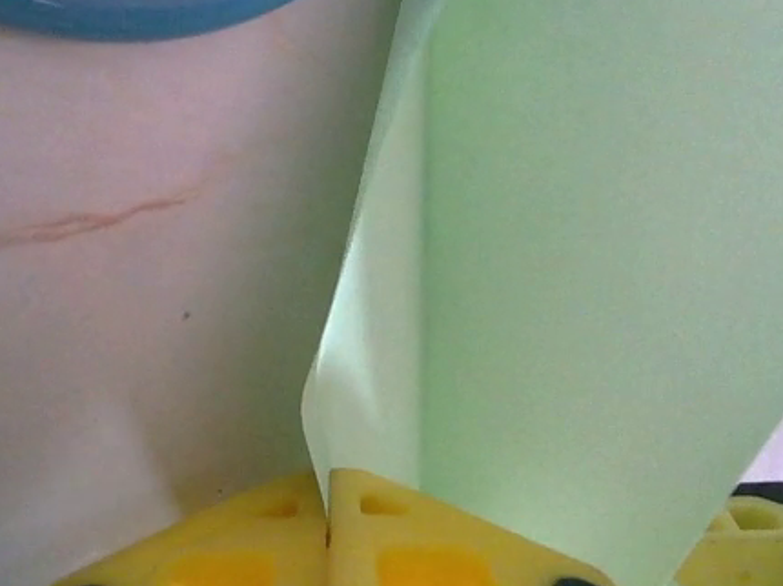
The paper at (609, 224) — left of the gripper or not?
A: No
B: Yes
A
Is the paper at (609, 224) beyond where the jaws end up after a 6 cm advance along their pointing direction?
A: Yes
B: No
B
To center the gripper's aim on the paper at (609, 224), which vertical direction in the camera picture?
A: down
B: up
B
